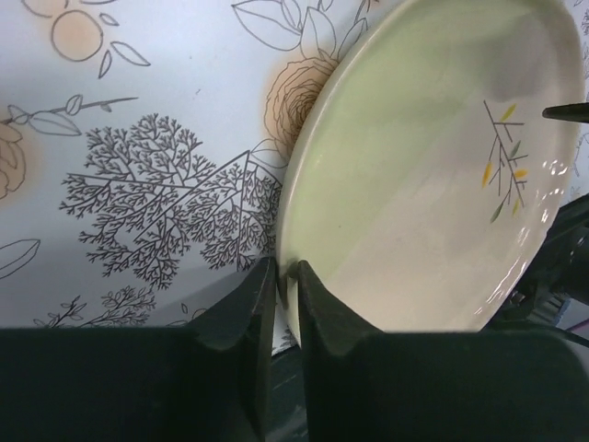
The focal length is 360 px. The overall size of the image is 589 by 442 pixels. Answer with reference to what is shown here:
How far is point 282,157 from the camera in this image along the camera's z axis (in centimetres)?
13.7

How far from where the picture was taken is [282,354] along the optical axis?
0.18 meters

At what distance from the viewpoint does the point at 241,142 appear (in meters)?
0.13

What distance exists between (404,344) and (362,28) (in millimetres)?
134

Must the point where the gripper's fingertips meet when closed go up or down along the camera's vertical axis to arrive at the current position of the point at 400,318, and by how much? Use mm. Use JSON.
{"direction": "down", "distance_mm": 35}

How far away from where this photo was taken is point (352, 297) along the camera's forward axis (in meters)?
0.18

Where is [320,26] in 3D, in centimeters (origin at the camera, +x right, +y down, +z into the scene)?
(1.2, -7.0, 12.6)

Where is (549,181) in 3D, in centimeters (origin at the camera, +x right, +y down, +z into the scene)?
(17.1, -2.8, 23.2)

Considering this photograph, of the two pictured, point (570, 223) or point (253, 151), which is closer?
point (253, 151)

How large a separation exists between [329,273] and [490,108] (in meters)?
0.12

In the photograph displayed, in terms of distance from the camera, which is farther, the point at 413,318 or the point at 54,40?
the point at 413,318

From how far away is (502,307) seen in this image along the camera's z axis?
276 millimetres

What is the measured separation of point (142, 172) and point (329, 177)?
7.0 centimetres

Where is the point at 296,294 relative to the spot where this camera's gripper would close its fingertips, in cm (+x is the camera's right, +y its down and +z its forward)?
(0.5, 1.2, 0.6)

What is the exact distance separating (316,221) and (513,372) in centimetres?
11.8

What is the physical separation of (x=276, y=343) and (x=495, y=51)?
0.17 m

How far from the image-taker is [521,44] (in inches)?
6.76

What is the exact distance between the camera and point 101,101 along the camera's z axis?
0.10 m

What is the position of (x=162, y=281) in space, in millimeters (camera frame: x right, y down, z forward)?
(-45, 21, 130)

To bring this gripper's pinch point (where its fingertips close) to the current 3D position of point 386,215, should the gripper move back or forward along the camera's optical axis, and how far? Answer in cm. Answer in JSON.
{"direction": "forward", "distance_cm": 1.9}

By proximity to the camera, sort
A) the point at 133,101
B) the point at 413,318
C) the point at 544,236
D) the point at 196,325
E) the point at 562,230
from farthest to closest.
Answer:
the point at 562,230
the point at 544,236
the point at 413,318
the point at 133,101
the point at 196,325

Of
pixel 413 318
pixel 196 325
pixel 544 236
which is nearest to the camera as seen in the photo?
pixel 196 325

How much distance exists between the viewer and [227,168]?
0.13m

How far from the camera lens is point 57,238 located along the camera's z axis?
10.8 centimetres

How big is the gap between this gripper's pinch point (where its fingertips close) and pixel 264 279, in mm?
32

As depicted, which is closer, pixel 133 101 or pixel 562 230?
pixel 133 101

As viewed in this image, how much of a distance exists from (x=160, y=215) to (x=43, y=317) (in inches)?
1.90
